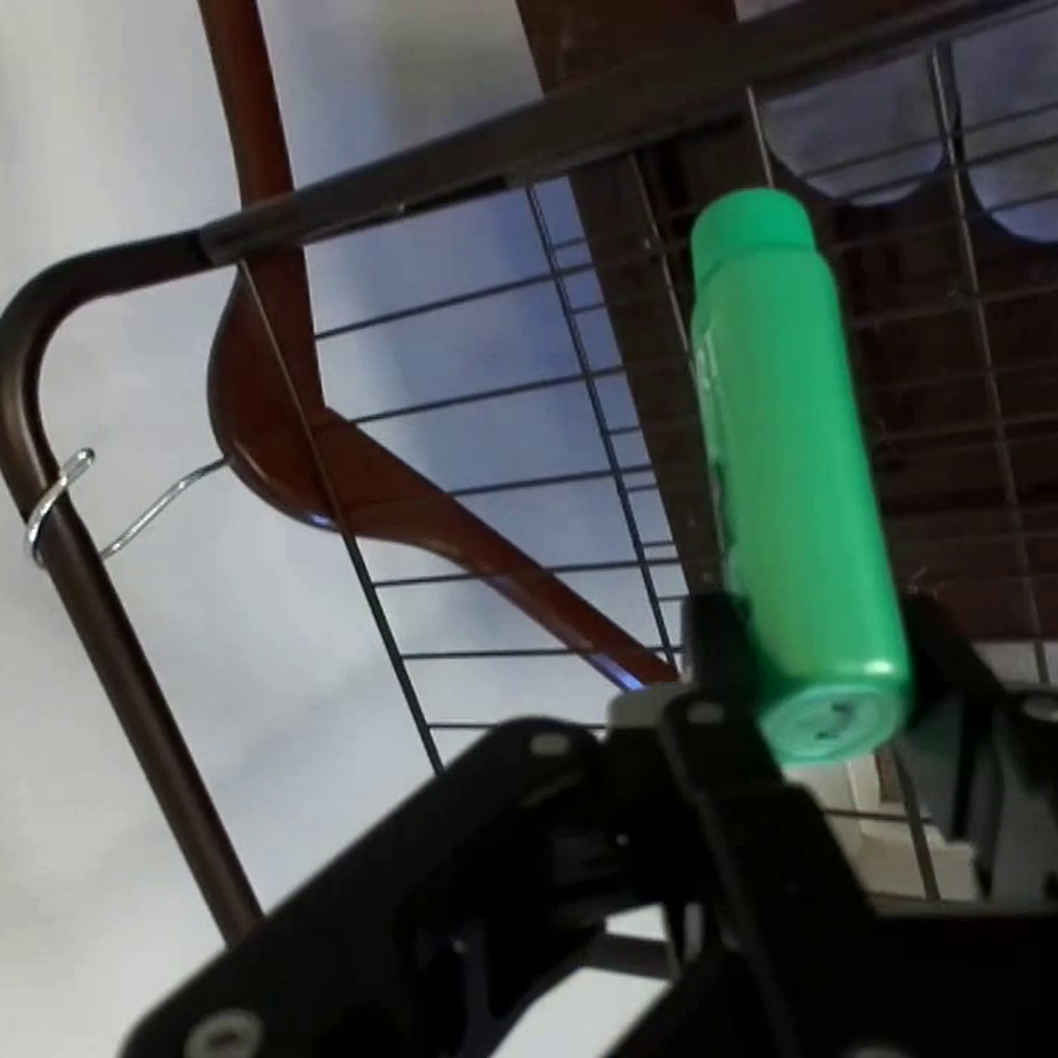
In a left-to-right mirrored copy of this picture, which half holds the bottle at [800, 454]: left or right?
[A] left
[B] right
[A]
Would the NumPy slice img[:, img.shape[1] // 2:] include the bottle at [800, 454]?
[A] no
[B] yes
[B]
